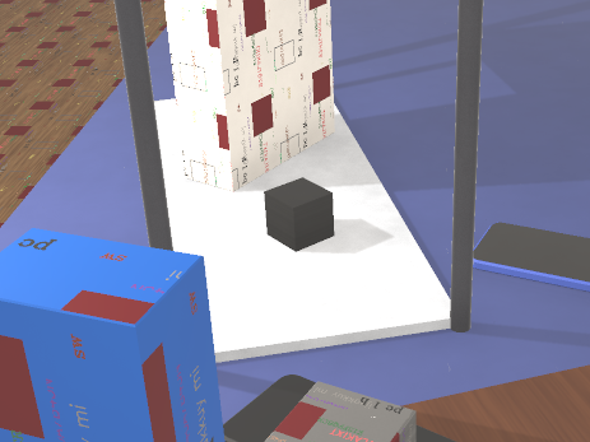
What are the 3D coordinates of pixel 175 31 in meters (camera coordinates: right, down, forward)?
(-0.100, -0.159, 0.826)

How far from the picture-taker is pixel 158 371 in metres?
0.417

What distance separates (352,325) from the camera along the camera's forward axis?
2.193 ft

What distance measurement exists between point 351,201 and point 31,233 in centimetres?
40.5

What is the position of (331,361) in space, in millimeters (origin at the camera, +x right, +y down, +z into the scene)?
(25, 93, 647)

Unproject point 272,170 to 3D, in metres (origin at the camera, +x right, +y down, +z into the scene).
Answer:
(-0.021, -0.047, 0.901)

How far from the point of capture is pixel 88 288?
0.422m

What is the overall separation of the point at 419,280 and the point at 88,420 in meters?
0.340

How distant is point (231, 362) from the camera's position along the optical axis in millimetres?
652

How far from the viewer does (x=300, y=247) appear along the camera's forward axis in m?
0.764

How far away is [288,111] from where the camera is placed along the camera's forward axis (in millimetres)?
900

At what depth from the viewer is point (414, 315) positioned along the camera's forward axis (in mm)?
675

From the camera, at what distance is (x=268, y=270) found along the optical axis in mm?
740

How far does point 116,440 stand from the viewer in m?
0.431
